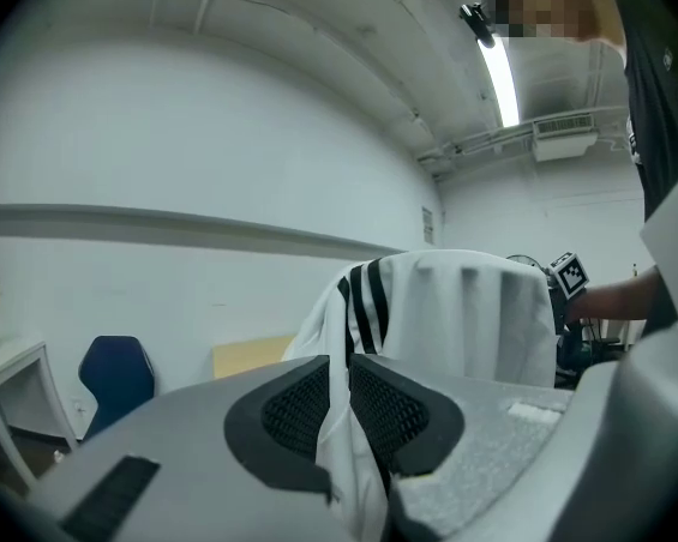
The spot at [370, 245] closer than 3 meters to the lens?

yes

I'd like the distance from the camera to the spot at [221, 332]. In metres, please.

1.02 meters

Looking at this photo, would you say the spot at [196, 262] is nearer to the camera than the spot at [312, 275]?

yes

